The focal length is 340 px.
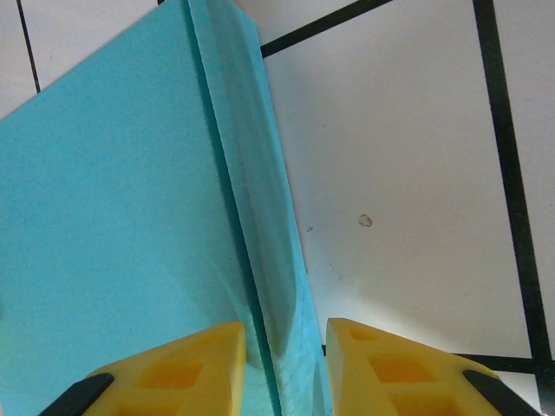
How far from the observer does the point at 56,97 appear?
0.162 m

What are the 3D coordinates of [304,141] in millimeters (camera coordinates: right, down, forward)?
(9, -22, 107)

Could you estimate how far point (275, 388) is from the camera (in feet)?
0.351

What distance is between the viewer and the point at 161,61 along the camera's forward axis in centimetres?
12.0

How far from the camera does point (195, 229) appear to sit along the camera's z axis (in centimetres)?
12.1

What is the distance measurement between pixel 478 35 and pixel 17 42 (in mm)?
223

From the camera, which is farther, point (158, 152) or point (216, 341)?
point (158, 152)

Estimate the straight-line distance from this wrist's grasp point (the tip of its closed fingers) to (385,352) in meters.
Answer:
0.031

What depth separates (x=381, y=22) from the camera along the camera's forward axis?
0.300 feet

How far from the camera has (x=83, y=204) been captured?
15.6cm

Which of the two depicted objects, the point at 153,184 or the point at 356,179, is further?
the point at 153,184

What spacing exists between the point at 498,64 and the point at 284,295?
81 millimetres

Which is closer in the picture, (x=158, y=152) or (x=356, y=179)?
(x=356, y=179)

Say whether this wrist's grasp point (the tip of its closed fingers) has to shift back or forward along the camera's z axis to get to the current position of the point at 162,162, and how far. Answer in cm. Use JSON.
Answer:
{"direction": "forward", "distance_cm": 3.3}

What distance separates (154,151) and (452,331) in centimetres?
11.4

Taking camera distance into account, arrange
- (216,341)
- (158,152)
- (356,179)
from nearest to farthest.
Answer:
(216,341), (356,179), (158,152)

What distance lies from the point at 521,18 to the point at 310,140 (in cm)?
5.8

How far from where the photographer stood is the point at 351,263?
105 mm

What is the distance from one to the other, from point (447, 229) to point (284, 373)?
0.064 meters

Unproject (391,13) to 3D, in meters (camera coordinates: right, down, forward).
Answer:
(0.030, -0.053, 0.090)

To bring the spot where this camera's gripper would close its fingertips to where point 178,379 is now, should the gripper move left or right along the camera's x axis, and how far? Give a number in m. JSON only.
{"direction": "left", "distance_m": 0.023}

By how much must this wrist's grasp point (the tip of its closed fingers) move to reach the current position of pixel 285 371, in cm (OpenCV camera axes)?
(0.1, 1.4, 1.1)

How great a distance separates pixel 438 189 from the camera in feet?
0.295

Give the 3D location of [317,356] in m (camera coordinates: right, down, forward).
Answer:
(0.013, 0.046, 0.109)

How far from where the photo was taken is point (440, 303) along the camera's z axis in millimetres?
93

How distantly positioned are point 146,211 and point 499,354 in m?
0.124

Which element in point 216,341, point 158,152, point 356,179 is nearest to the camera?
point 216,341
